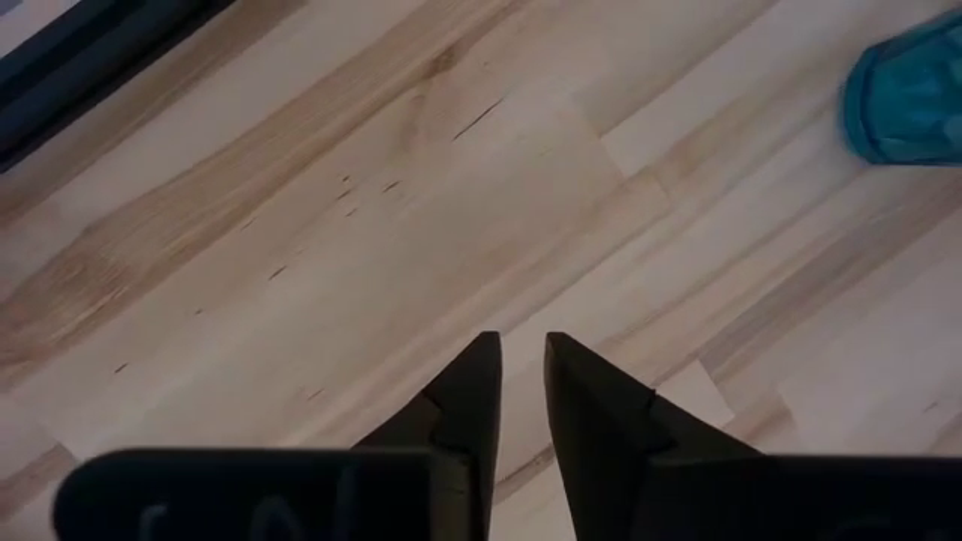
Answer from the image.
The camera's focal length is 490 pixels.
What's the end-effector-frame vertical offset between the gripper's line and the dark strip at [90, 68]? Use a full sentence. The vertical component of the dark strip at [90, 68]'s offset from the gripper axis, in the wrist image, is 6.6 cm up.
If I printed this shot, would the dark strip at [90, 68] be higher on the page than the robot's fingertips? Yes.
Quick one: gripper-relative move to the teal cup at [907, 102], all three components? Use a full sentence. Relative to the gripper's fingertips, the teal cup at [907, 102] is positioned 17.1 cm right, 5.4 cm up and 12.4 cm forward.
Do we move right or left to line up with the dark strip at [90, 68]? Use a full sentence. The side of the gripper that the dark strip at [90, 68] is on is the left.
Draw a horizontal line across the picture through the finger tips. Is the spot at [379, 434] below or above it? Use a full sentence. The spot at [379, 434] appears below the finger tips in the picture.
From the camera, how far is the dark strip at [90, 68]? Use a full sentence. The z-distance from the camera to the dark strip at [90, 68] is 17.5 cm.
